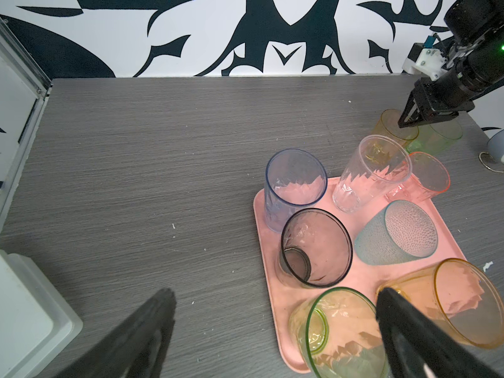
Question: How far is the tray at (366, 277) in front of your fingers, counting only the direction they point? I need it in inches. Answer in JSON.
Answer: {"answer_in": 7.7}

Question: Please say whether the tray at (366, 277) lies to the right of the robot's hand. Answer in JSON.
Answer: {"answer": true}

